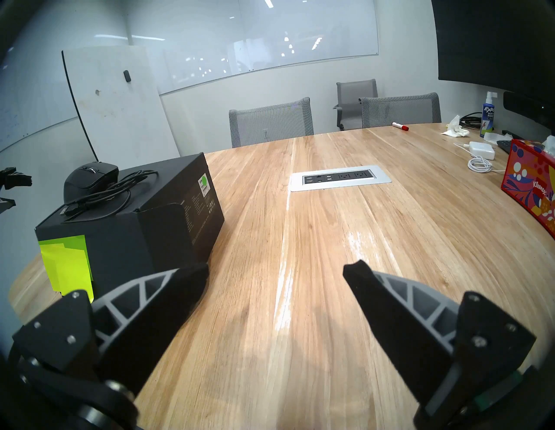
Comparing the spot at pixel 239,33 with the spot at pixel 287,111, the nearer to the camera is the spot at pixel 287,111.
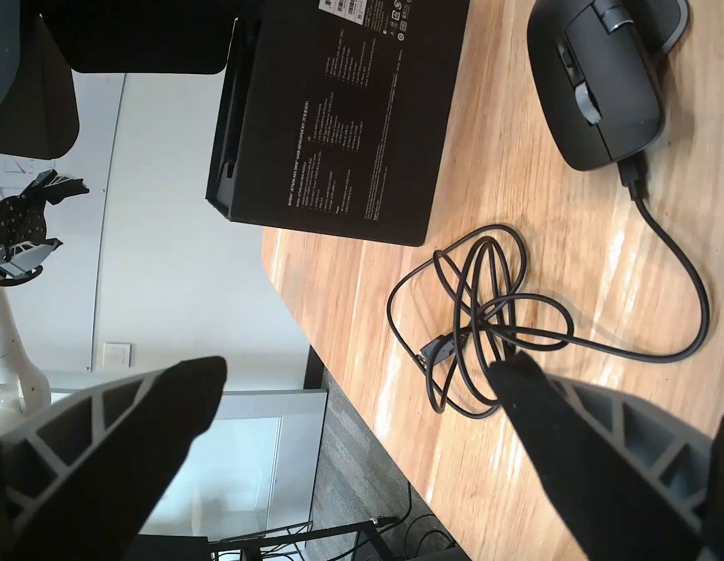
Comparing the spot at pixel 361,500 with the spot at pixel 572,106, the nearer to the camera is the spot at pixel 572,106.
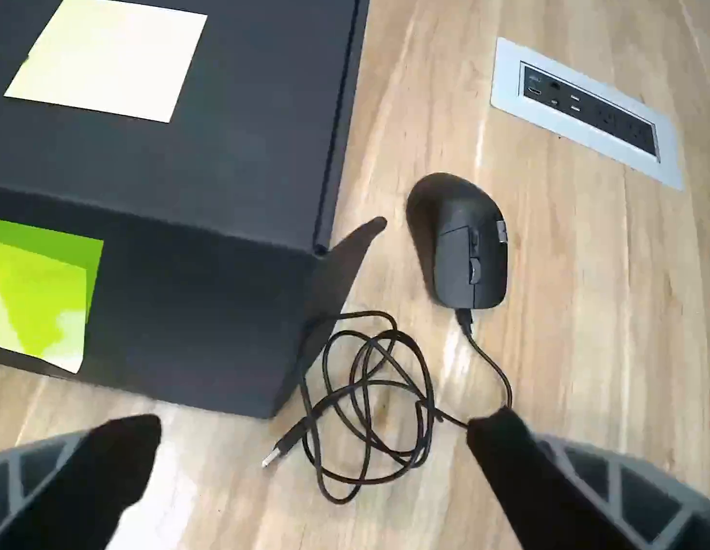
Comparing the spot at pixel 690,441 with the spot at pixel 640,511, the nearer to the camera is the spot at pixel 640,511.
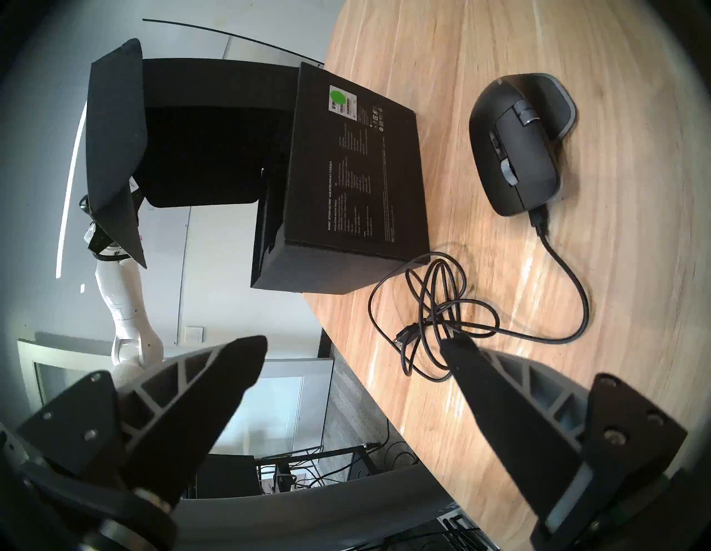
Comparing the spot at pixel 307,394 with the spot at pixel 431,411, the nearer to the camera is the spot at pixel 431,411.
